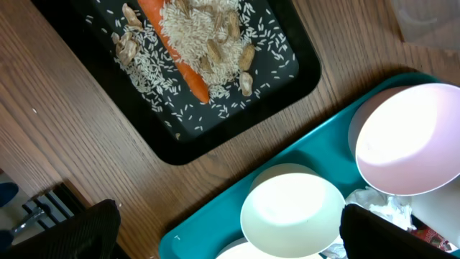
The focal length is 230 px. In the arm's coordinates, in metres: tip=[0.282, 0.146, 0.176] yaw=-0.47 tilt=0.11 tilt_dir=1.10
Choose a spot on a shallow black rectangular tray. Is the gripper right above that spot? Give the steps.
Shallow black rectangular tray: pixel (91, 47)
Going straight down, the gripper lands at: (230, 105)
Gap right in the picture ≈ -0.140 m
Gap up in the picture ≈ 0.062 m
Picture right, in the arm's axes = (cos(yaw), sin(yaw)) = (cos(-0.47), sin(-0.47)) = (0.892, -0.453)
Picture up, in the arm's axes = (-sin(yaw), cos(yaw)) = (0.453, 0.892)
Move = gap right × picture right + gap up × picture up = -0.140 × (0.892, -0.453) + 0.062 × (0.453, 0.892) = (-0.097, 0.119) m
New position = tip + move = (0.282, 0.146) + (-0.097, 0.119) = (0.185, 0.265) m
Length of the move = √((-0.097)² + 0.119²) = 0.154 m
Lined up (within 0.02 m)? 0.154 ≥ 0.02, so no
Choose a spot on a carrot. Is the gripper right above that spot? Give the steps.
Carrot: pixel (151, 11)
Going straight down, the gripper lands at: (230, 105)
Gap right in the picture ≈ -0.072 m
Gap up in the picture ≈ 0.093 m
Picture right, in the arm's axes = (cos(yaw), sin(yaw)) = (cos(-0.47), sin(-0.47)) = (0.892, -0.453)
Picture up, in the arm's axes = (-sin(yaw), cos(yaw)) = (0.453, 0.892)
Move = gap right × picture right + gap up × picture up = -0.072 × (0.892, -0.453) + 0.093 × (0.453, 0.892) = (-0.022, 0.116) m
New position = tip + move = (0.282, 0.146) + (-0.022, 0.116) = (0.260, 0.262) m
Length of the move = √((-0.022)² + 0.116²) = 0.118 m
Lined up (within 0.02 m)? 0.118 ≥ 0.02, so no
